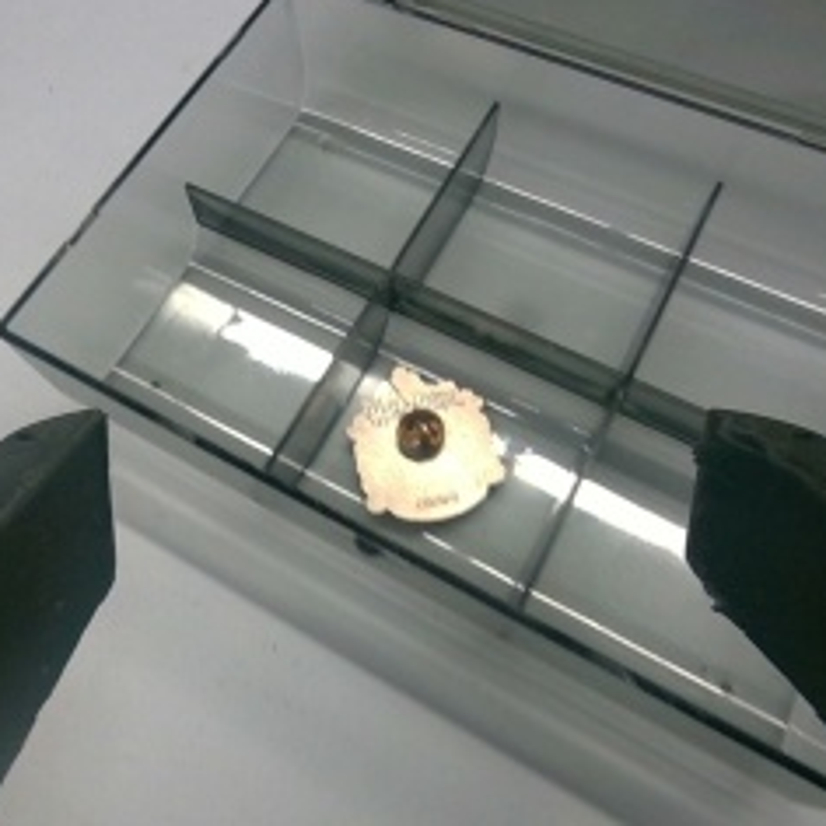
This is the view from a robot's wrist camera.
Query: Width across the small enamel pin, please.
a: 16 millimeters b: 64 millimeters c: 32 millimeters
Result: c
Query: Depth estimate for the small enamel pin, please.
a: 383 millimeters b: 182 millimeters c: 264 millimeters
Result: b
